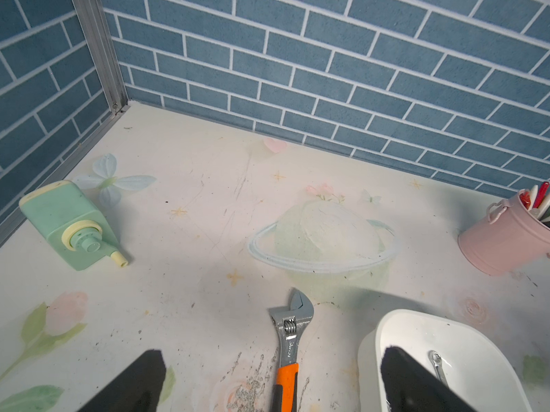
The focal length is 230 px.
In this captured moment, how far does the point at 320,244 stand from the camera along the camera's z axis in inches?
14.84

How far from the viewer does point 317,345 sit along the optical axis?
28.3 centimetres

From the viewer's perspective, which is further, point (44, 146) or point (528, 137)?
point (528, 137)

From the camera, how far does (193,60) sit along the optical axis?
48.7 cm

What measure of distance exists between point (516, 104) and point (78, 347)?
790mm

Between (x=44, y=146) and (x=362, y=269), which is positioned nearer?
(x=362, y=269)

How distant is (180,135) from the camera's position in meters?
0.474

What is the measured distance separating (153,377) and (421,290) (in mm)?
404

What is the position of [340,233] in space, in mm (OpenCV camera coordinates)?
(113, 46, 401)

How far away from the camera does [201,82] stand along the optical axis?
514mm

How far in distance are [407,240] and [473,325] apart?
15.0 cm

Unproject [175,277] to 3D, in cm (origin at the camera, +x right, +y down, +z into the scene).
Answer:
(-13.1, 8.9, 29.8)

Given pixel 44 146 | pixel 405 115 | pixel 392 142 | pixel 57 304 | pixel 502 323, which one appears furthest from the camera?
pixel 392 142

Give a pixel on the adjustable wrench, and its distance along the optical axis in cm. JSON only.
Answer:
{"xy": [288, 338], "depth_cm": 27.2}

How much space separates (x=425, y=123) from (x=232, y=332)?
547 millimetres

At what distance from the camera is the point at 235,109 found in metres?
0.546

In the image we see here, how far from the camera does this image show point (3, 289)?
0.251 metres

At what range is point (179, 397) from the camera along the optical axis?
225 millimetres
